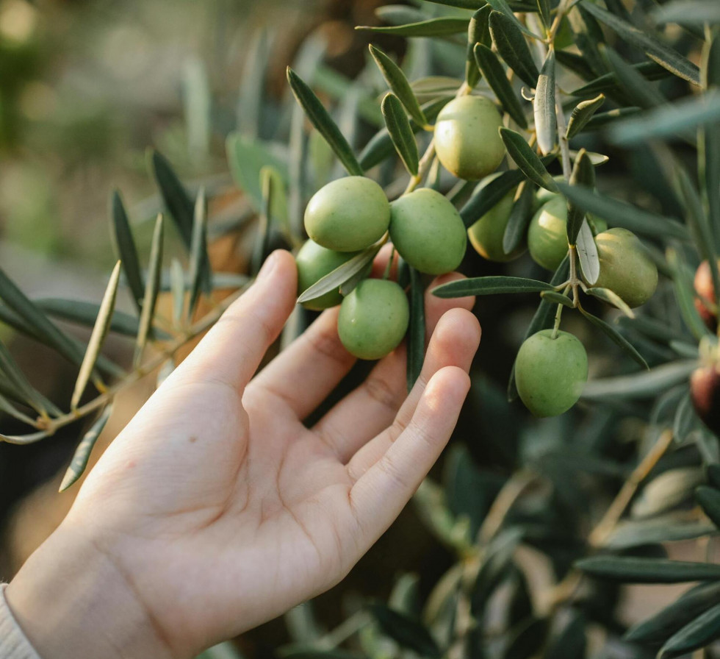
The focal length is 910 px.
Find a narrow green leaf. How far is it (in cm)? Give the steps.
Position in the image: (150, 290)
Endpoints: (137, 365), (162, 216)
Apparent size = sqrt((162 - 137)^2 + (365 - 216)^2) = 151 px
Actual size ≈ 4.6 cm
Depth = focal length * actual size / apparent size = 910 * 4.6 / 151 = 27.7 cm
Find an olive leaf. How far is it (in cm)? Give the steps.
Position in the image: (96, 336)
Endpoints: (73, 408), (120, 262)
Apparent size = sqrt((120 - 73)^2 + (408 - 262)^2) = 153 px
Actual size ≈ 4.4 cm
Depth = focal length * actual size / apparent size = 910 * 4.4 / 153 = 26.2 cm
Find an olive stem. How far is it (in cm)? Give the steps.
Position in the image: (138, 371)
Endpoints: (28, 441), (248, 285)
Apparent size = sqrt((248 - 28)^2 + (441 - 285)^2) = 270 px
Actual size ≈ 8.8 cm
Depth = focal length * actual size / apparent size = 910 * 8.8 / 270 = 29.7 cm
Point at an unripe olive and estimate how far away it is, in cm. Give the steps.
Position in the image: (550, 372)
Endpoints: (542, 416), (558, 331)
Apparent size = sqrt((558 - 542)^2 + (416 - 331)^2) = 86 px
Actual size ≈ 2.2 cm
Depth = focal length * actual size / apparent size = 910 * 2.2 / 86 = 23.3 cm
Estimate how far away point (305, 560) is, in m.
0.271
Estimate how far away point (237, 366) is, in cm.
28.5
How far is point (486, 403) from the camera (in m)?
0.395
